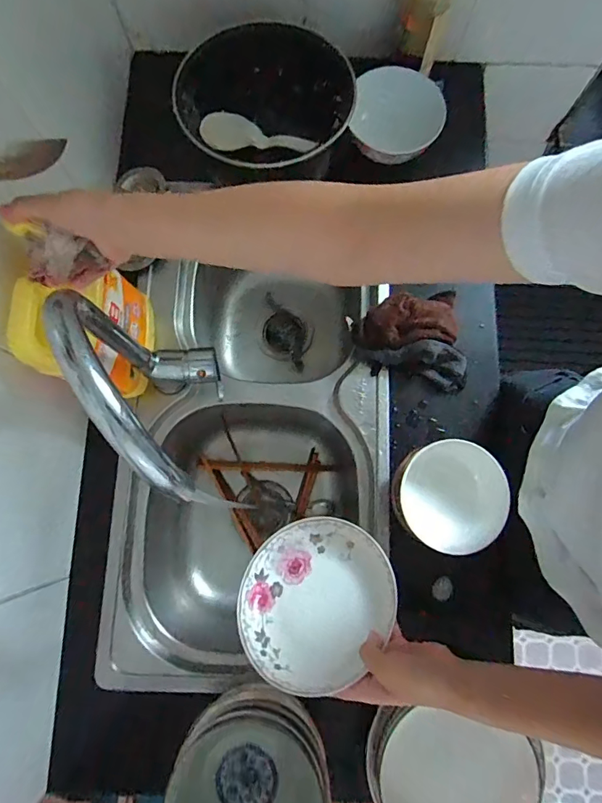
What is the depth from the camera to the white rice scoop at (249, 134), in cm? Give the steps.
Edge pixels: (198, 128), (316, 147)
Physical span parallel to the image plane: about 17.9 cm
Span in pixels = sqrt((316 - 198)^2 + (147 - 128)^2) = 120 px
Focal length: about 450 px
Distance = focal length * physical span / span in pixels = 450 * 17.9 / 120 = 67.1 cm
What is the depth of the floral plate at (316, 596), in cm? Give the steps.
Edge pixels: (316, 516), (316, 698)
Physical span parallel to the image plane: about 19.6 cm
Span in pixels = 698 - 516 = 182 px
Distance = focal length * physical span / span in pixels = 450 * 19.6 / 182 = 48.5 cm
